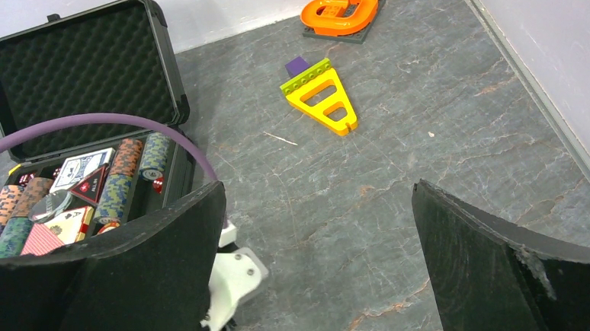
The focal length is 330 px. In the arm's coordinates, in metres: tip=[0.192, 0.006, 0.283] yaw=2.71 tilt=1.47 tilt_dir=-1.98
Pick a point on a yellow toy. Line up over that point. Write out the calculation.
Yellow toy: at (319, 76)
Spot straight below the gripper: (381, 292)
Offset right in the picture ≈ -0.068 m
Offset up in the picture ≈ 0.344 m
Picture right, in the arm's axes = (cos(yaw), sin(yaw)) = (cos(2.71), sin(2.71)) = (-0.908, 0.418)
Picture up, in the arm's axes = (-sin(yaw), cos(yaw)) = (-0.418, -0.908)
Move = offset right × picture right + offset up × picture up = -0.068 × (-0.908, 0.418) + 0.344 × (-0.418, -0.908) = (-0.082, -0.341) m
Target = tip + move = (0.192, 0.006) + (-0.082, -0.341) = (0.110, -0.335) m
Length of the move = √((-0.082)² + (-0.341)²) = 0.351 m
Lined up before the move (within 0.02 m)? 0.351 ≥ 0.02, so no
